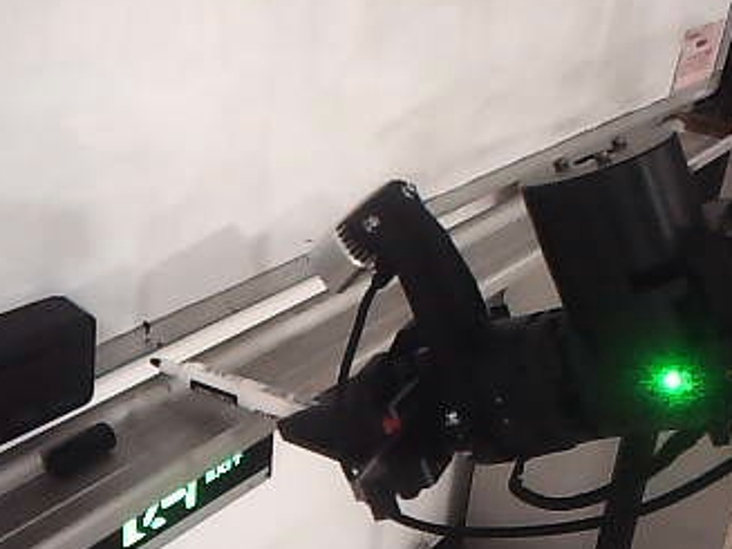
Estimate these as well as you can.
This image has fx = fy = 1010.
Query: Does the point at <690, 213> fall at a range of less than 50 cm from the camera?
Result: yep
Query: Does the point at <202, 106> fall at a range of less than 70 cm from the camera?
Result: yep
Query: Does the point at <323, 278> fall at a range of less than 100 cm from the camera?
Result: yep
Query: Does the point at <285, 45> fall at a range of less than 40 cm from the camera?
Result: nope
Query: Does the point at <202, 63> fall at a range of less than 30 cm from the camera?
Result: nope
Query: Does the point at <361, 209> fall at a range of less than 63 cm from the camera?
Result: yep
